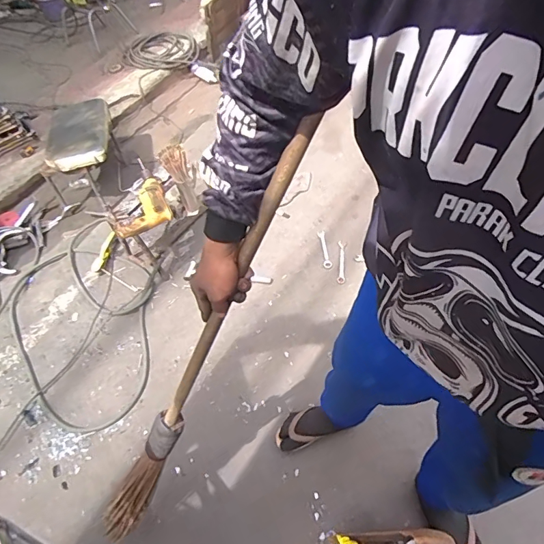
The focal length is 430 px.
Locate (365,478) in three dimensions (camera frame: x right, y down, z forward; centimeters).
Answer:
(24.2, 53.1, 111.7)

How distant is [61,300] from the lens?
4.994 ft

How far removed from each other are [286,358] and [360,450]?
0.334m

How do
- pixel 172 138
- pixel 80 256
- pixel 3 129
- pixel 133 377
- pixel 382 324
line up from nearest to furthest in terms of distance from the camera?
pixel 382 324
pixel 133 377
pixel 80 256
pixel 3 129
pixel 172 138

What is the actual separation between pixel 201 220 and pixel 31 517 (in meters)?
1.086

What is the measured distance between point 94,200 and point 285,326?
1114 mm

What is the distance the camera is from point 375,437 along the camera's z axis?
1172mm

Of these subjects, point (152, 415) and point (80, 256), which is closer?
point (152, 415)

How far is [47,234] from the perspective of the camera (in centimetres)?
181.9

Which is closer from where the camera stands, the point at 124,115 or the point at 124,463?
the point at 124,463

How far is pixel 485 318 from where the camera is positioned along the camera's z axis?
0.979 ft

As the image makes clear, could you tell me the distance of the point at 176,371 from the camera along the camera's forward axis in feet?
4.349

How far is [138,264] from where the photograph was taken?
1590 mm

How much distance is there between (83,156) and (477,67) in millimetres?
1759

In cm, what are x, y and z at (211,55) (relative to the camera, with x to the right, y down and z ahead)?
(-35.7, -127.8, 246.7)

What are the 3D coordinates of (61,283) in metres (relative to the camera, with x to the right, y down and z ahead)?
(-0.781, 0.044, 1.568)

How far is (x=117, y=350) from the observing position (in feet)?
4.566

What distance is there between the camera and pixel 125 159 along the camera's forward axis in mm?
2061

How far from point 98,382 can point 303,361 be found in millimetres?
641

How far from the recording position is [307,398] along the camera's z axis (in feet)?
4.105

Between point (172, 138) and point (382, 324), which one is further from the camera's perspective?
point (172, 138)

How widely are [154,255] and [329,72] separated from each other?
1.398 meters

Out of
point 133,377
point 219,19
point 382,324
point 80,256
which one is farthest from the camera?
point 219,19
